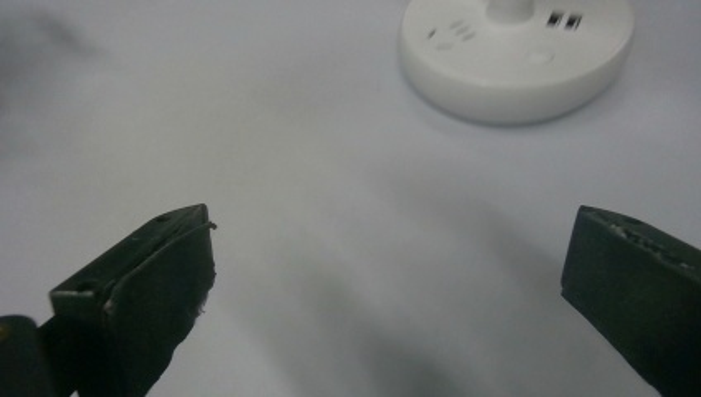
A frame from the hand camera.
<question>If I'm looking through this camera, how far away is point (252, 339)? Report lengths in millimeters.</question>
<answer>152 mm</answer>
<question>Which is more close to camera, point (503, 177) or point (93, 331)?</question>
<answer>point (93, 331)</answer>
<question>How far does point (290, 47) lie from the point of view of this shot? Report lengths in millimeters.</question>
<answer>257 mm</answer>
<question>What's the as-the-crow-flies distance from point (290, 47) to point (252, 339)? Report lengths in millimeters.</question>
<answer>199 mm</answer>
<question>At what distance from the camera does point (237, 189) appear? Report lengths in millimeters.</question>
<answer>196 mm</answer>
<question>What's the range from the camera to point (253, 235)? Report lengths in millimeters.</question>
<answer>179 mm</answer>
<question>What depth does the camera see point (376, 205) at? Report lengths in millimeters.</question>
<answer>177 mm</answer>
